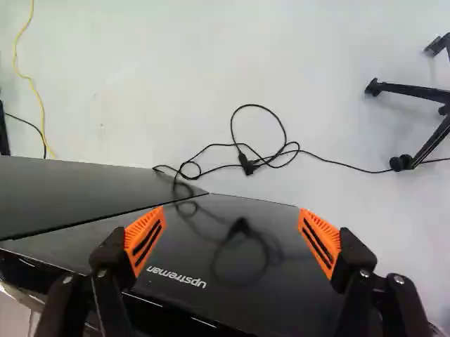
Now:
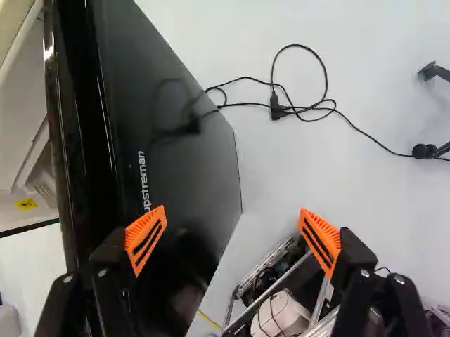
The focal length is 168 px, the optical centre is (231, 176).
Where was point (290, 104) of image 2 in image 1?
[258, 157]
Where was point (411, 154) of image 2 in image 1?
[390, 168]
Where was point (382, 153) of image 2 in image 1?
[361, 175]
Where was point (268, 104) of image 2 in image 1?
[239, 163]
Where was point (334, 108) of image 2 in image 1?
[298, 149]
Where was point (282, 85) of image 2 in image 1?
[244, 143]
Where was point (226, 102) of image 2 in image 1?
[201, 172]
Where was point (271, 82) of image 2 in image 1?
[234, 143]
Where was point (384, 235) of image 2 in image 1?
[397, 255]
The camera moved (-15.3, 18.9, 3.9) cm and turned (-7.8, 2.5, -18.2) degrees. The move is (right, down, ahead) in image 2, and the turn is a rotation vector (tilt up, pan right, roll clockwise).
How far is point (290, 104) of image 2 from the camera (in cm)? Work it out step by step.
Same point in image 1: (258, 157)
Lens distortion: small
Without the rotation = (258, 157) rotated by (7.8, -2.5, 18.2) degrees = (259, 142)
Disparity in y = 142 - 104 = 38 px
Pixels from centre = 142 - 176 = -34 px
Depth = (focal length * move down - pixels from centre * move ahead) / disparity = (168 * 18.9 - (-34) * 3.9) / 38 = (3175.2 - (-132.6)) / 38 = 3307.8 / 38 = 87.0 cm
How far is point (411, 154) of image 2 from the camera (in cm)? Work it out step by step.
Same point in image 1: (390, 168)
Lens distortion: too large to triangulate
Depth ~ 78.3 cm
